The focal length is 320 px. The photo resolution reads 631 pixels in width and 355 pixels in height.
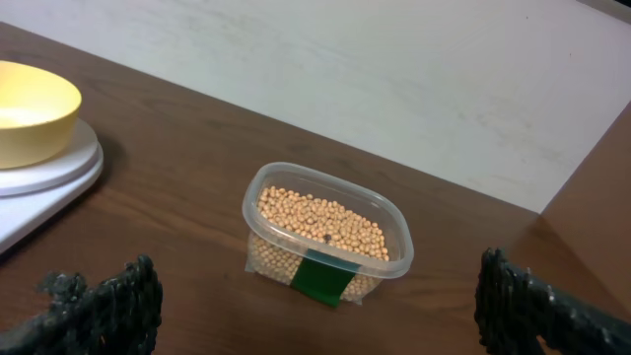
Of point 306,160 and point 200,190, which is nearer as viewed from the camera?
point 200,190

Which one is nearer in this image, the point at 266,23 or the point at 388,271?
the point at 388,271

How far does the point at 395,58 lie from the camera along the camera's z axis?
558 mm

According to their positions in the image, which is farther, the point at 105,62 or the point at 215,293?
the point at 105,62

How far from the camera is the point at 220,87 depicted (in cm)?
58.9

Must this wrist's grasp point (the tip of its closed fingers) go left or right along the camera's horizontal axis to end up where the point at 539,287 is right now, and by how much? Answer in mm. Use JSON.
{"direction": "right", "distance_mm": 49}

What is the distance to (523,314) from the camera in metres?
0.070

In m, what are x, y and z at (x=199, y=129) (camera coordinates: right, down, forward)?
(-0.171, -0.070, 0.484)

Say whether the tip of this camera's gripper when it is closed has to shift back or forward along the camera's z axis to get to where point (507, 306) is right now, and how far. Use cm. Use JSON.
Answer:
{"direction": "back", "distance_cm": 1.9}

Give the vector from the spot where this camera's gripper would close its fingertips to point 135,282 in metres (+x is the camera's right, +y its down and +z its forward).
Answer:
(-0.047, -0.006, -0.010)

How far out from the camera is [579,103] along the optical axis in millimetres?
591

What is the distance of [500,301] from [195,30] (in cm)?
59.3

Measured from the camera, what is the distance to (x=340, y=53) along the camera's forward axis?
556mm

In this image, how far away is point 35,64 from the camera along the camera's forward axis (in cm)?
49.1

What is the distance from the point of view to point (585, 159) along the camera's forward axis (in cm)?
65.0

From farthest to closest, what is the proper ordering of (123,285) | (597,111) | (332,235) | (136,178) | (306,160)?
(597,111)
(306,160)
(136,178)
(332,235)
(123,285)

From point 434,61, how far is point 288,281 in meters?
0.463

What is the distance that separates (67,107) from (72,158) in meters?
0.048

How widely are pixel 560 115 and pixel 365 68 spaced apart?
0.389 m

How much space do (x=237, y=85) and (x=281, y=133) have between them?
126 millimetres

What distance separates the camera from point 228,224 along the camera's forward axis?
13.32 inches

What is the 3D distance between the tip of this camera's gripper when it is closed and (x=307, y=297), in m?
0.214

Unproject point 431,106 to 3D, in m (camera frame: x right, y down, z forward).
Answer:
(0.223, -0.129, 0.599)

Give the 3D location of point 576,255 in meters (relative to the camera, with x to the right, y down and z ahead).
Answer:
(0.497, 0.151, 0.596)

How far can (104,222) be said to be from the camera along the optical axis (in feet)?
0.951

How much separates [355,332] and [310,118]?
41.9cm

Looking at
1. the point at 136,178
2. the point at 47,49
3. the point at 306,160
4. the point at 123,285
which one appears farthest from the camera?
the point at 47,49
